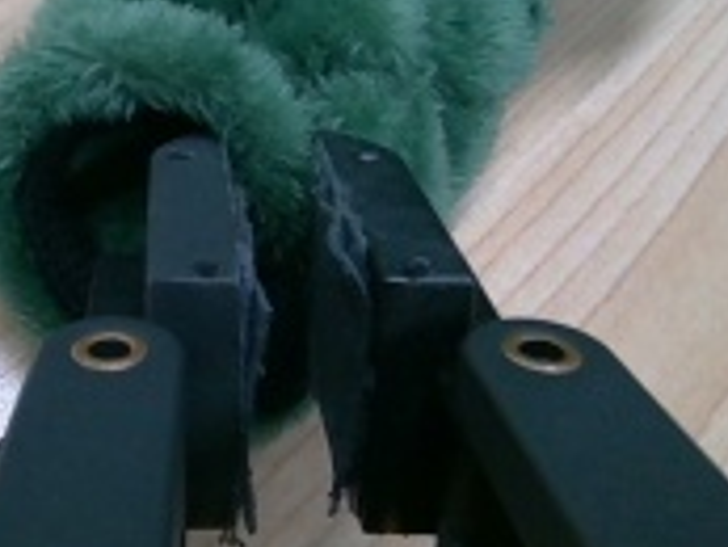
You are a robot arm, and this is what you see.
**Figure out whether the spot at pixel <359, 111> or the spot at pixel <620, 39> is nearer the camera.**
spot at pixel <359, 111>

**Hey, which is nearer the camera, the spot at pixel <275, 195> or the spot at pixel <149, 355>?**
spot at pixel <149, 355>

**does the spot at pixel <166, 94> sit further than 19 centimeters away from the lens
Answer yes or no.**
no

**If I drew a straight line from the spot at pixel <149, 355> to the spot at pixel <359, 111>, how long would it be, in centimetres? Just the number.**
4.2

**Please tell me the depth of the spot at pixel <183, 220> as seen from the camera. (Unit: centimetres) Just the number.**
7.6

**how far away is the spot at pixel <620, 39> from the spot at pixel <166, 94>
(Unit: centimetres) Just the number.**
9.6

